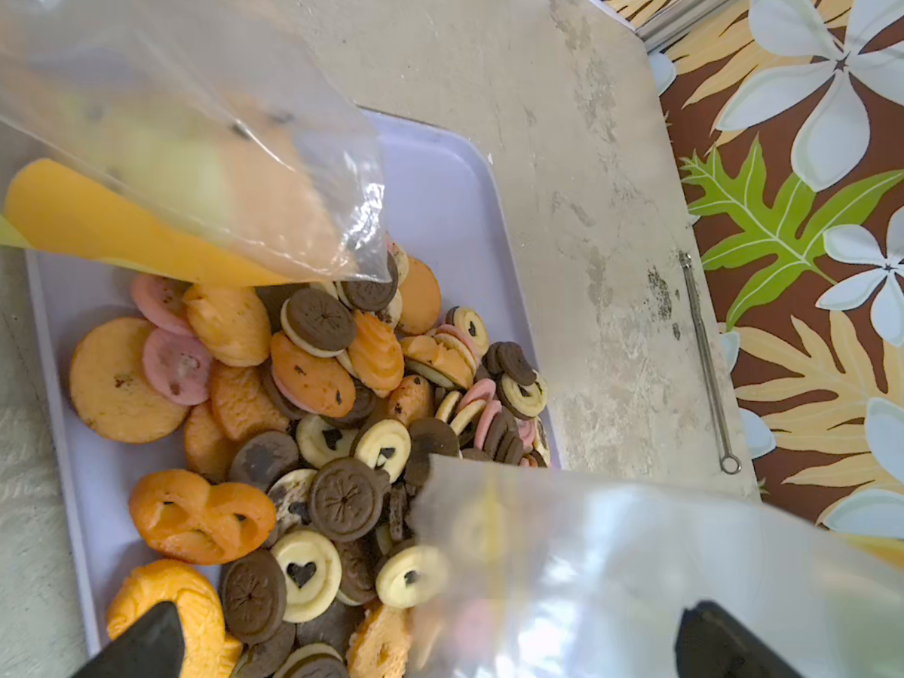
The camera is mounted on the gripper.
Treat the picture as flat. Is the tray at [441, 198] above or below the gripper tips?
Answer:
above
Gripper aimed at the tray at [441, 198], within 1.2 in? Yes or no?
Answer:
yes
